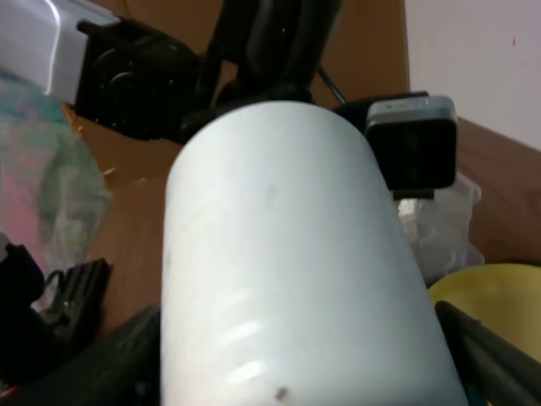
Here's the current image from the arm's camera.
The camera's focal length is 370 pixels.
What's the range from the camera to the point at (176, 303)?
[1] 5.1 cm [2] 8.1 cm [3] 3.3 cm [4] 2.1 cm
[2]
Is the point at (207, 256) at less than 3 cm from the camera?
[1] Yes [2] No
[2]
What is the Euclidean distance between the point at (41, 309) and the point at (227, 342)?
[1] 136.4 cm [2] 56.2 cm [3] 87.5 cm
[2]
